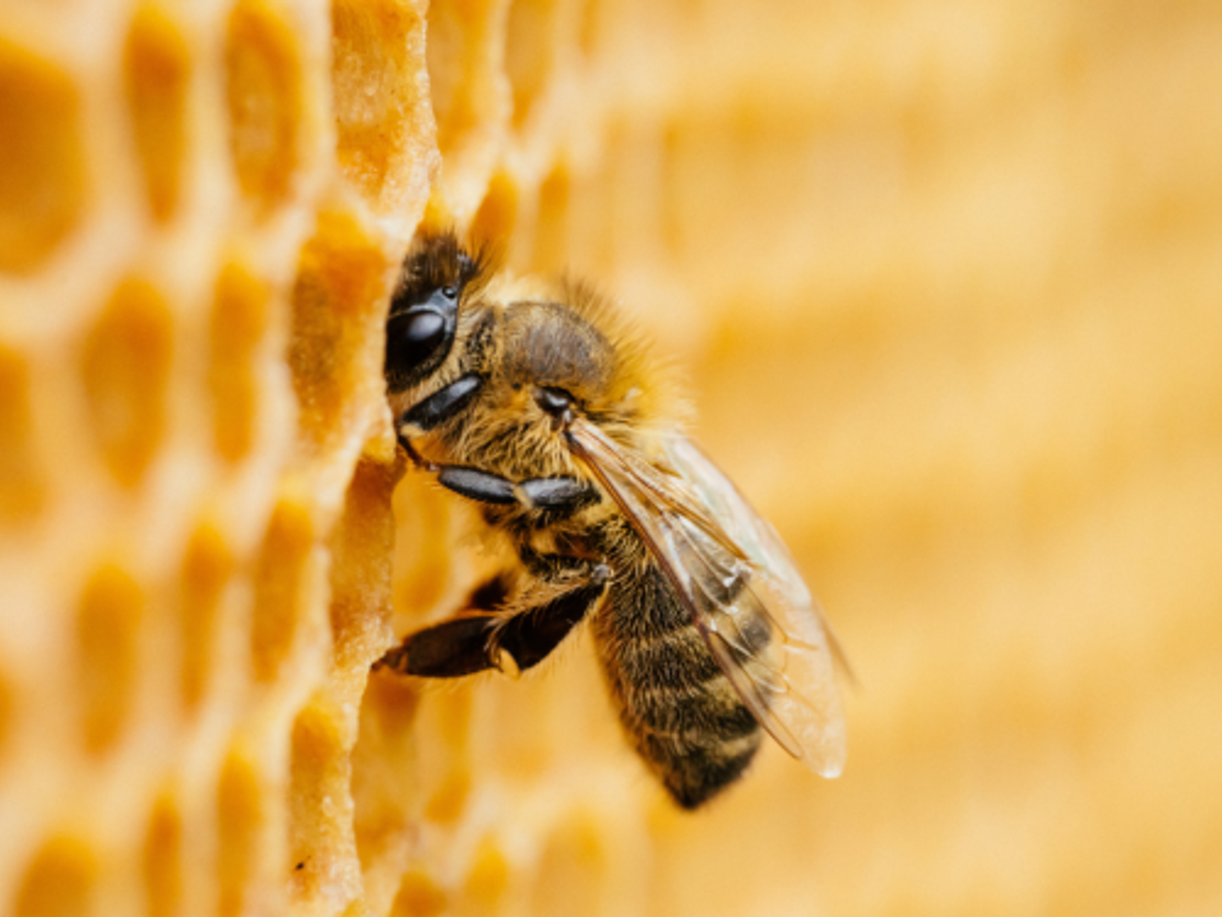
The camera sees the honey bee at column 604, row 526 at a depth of 4.7 centimeters.
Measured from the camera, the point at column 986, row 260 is 6.3 centimeters away.
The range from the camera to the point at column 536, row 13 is 4.6 centimeters.
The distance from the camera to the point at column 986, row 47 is 6.2 centimeters.
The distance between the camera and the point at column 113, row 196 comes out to 3.7 centimeters.
